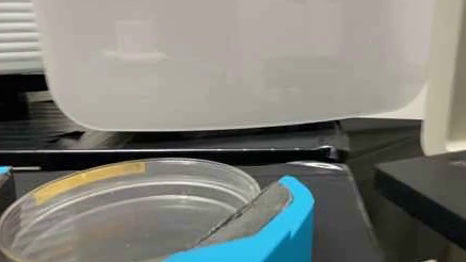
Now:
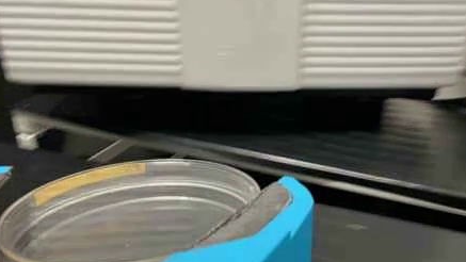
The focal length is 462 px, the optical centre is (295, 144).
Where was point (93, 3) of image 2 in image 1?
out of view
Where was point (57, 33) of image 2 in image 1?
out of view
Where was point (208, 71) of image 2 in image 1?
out of view
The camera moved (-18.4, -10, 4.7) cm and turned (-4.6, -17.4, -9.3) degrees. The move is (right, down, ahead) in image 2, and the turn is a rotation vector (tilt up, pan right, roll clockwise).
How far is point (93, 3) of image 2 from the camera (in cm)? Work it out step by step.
In image 1: out of view, so can't triangulate
Depth by eye ≈ 30.7 cm
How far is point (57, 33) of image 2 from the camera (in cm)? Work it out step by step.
In image 1: out of view, so can't triangulate
Depth by eye ≈ 31.6 cm
